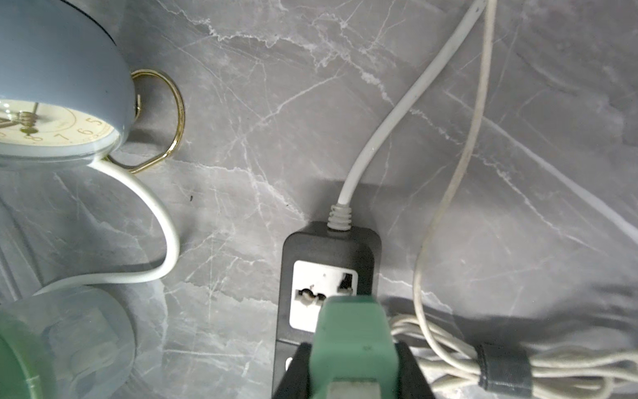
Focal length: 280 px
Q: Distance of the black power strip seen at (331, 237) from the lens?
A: About 0.140 m.
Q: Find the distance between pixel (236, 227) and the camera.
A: About 0.188 m.
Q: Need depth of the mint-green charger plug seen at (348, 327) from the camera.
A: About 0.088 m.
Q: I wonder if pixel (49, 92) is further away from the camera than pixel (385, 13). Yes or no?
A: No.
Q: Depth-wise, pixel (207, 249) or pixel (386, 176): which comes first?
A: Pixel (386, 176).
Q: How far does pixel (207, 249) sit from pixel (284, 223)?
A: About 0.059 m.
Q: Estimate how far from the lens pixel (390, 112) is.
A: About 0.154 m.
